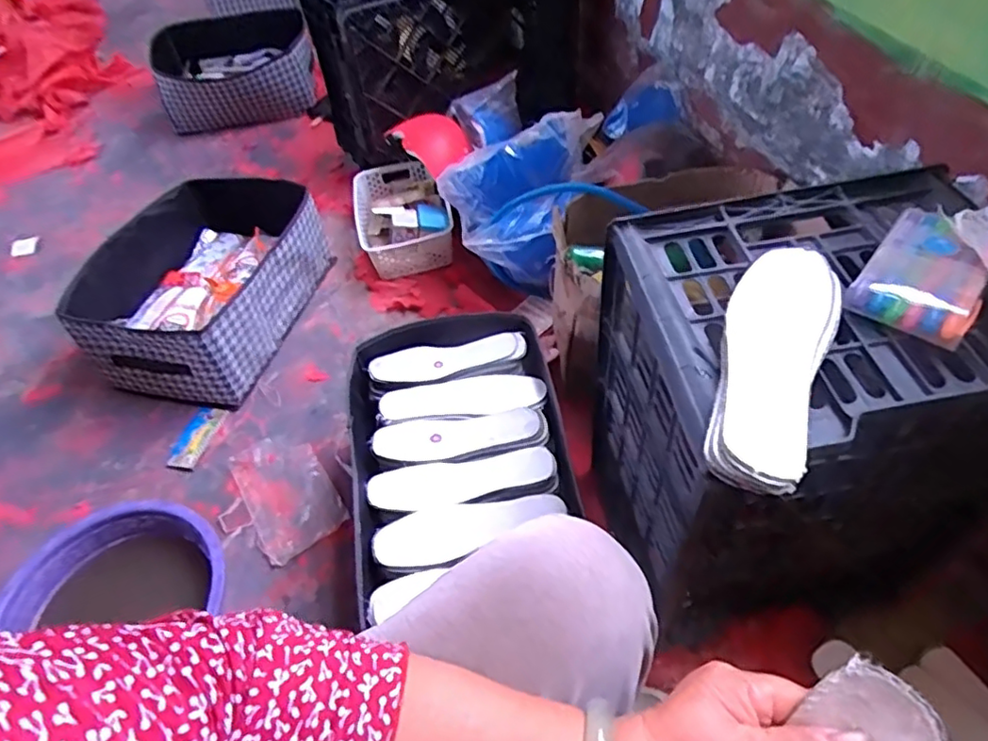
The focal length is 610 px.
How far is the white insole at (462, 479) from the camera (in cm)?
77.5
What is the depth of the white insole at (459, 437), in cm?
82.5
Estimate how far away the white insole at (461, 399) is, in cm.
86.9
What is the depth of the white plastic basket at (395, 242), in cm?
134.0
